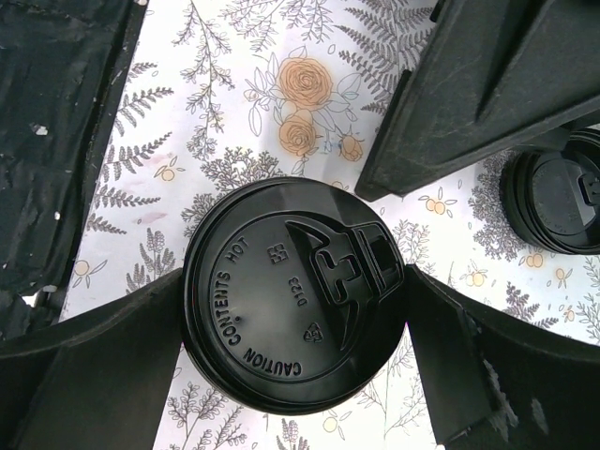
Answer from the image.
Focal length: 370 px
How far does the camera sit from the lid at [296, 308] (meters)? 0.128 meters.
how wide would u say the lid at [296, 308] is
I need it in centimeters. 7.6 centimeters.
